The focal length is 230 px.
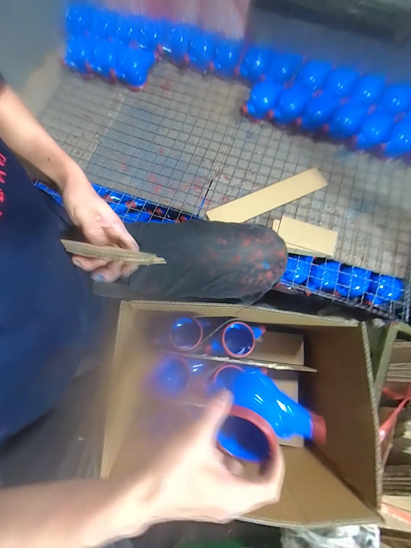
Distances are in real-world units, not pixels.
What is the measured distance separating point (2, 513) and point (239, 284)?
35.5 cm

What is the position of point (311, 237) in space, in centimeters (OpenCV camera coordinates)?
(26.7, -9.3, 58.4)

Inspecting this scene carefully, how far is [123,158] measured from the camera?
0.714 metres

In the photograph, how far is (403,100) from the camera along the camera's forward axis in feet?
2.035

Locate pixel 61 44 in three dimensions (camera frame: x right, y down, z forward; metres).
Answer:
(-0.469, -0.747, 0.752)

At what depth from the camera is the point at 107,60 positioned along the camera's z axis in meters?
0.734

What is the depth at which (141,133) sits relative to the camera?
74.6 centimetres

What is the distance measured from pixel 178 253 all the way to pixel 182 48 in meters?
0.819

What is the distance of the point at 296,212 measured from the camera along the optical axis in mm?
666

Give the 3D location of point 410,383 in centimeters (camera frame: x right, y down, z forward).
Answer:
(38.8, 20.6, 43.6)

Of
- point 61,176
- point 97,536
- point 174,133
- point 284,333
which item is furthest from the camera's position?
point 174,133

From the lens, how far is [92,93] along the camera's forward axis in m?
0.780

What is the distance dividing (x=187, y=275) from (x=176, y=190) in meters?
0.409

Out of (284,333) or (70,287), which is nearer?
(70,287)

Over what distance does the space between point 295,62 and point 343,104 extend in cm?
17.6

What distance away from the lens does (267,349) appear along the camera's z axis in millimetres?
577

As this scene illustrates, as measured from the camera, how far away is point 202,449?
0.232 meters

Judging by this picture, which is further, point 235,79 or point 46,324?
point 235,79

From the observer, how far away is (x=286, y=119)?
0.710m

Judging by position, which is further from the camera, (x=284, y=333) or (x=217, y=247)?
(x=284, y=333)

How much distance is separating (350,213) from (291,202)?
165 millimetres

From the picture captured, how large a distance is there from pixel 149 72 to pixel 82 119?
0.915 ft

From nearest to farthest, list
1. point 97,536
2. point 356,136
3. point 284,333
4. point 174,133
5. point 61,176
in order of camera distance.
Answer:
point 97,536 < point 61,176 < point 284,333 < point 356,136 < point 174,133
